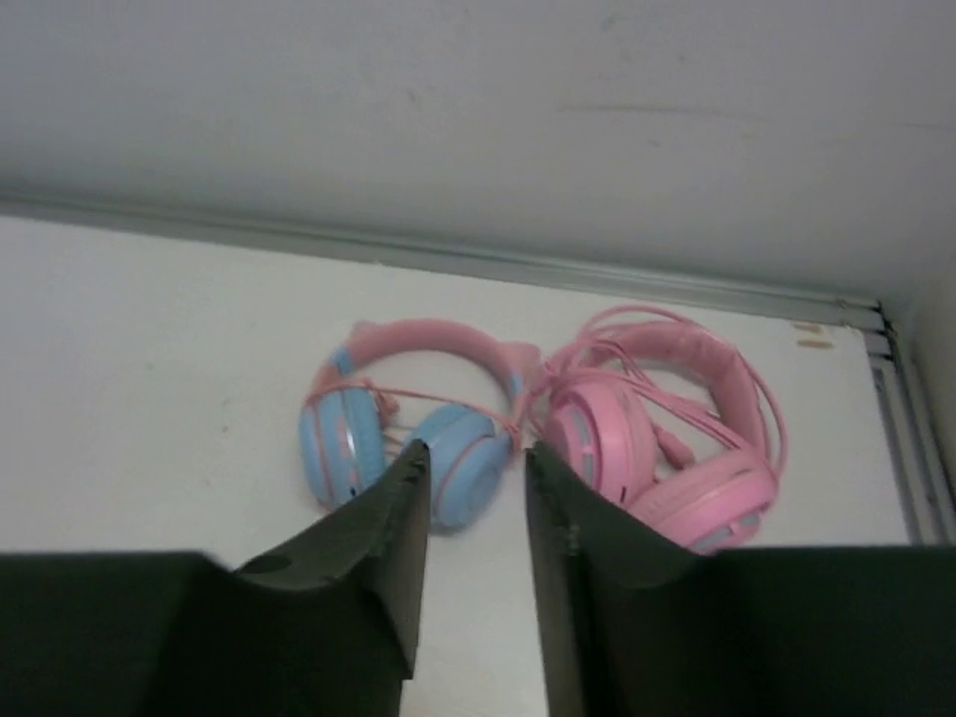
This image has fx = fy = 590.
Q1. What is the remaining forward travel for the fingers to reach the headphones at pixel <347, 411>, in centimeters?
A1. 16.2 centimeters.

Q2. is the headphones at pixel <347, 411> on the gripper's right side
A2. No.

